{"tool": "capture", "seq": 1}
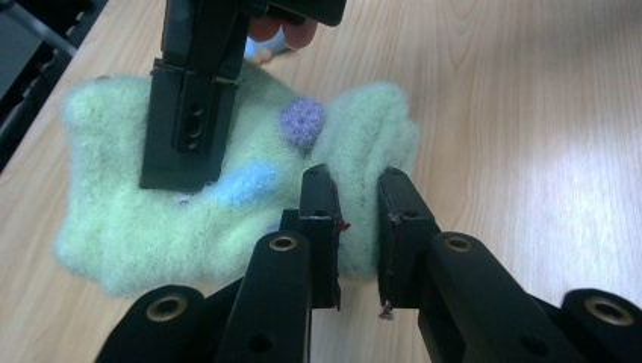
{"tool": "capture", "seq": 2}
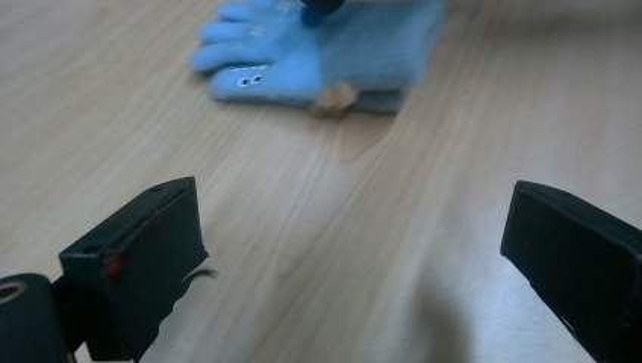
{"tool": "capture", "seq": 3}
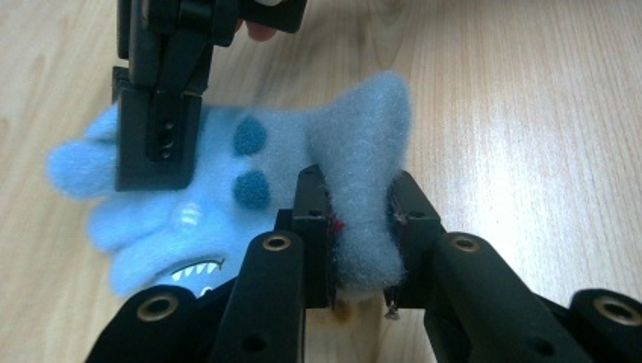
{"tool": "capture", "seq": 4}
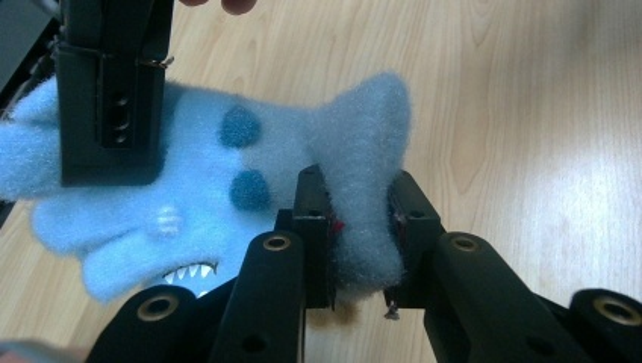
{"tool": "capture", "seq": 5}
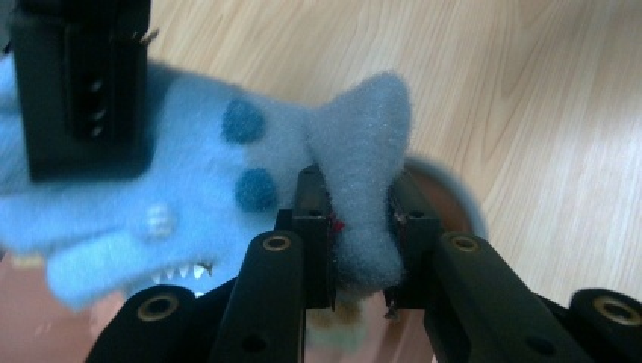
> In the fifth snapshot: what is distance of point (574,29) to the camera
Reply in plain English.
The distance from the camera to point (574,29) comes out to 22.1 cm.
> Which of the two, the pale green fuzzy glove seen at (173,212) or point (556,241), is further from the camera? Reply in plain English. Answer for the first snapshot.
Checking the pale green fuzzy glove seen at (173,212) against point (556,241), the farther from the camera turns out to be point (556,241).
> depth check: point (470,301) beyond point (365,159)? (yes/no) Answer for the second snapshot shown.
No
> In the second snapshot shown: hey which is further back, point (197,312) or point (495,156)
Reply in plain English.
Between point (495,156) and point (197,312), the one that lies farther from the camera is point (495,156).
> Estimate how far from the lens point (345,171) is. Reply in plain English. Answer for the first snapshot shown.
From the lens, point (345,171) is about 9.6 cm away.
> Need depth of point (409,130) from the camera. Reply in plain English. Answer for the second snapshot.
Point (409,130) sits 16.2 cm from the camera.
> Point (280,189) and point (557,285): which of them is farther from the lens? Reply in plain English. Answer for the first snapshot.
Of point (280,189) and point (557,285), the one with the larger depth is point (557,285).
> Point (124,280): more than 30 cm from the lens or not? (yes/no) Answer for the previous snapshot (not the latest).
No
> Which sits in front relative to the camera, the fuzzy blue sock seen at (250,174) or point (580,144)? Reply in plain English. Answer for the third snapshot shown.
Of the two, the fuzzy blue sock seen at (250,174) and point (580,144), the one nearest the camera is the fuzzy blue sock seen at (250,174).
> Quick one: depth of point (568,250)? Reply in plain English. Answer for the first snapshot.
The distance from the camera to point (568,250) comes out to 16.4 cm.
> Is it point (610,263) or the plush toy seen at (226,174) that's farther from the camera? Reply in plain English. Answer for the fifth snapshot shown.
Comparing point (610,263) with the plush toy seen at (226,174), the object at greater depth is point (610,263).
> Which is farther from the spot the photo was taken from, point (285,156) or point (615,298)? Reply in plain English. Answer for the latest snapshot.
For point (285,156) versus point (615,298), the deeper object is point (285,156).
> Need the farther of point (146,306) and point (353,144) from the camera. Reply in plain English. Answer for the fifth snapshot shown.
Of point (146,306) and point (353,144), the more distant from the viewpoint is point (353,144).
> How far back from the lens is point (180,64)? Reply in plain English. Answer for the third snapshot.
Point (180,64) has a depth from the camera of 8.7 cm.
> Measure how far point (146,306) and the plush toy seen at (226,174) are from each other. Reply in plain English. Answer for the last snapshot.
Point (146,306) and the plush toy seen at (226,174) sit about 4.6 cm from each other.
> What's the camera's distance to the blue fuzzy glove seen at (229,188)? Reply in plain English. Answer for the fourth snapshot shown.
As far as I can tell, the blue fuzzy glove seen at (229,188) is 9.8 cm from the camera.
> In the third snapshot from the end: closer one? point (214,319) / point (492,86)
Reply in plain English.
Comparing how far point (214,319) and point (492,86) are from the camera, the nearer is point (214,319).
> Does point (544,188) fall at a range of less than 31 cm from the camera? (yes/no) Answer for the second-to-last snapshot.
Yes
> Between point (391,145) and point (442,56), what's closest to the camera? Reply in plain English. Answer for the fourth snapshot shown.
The nearer to the camera, of point (391,145) and point (442,56), is point (391,145).
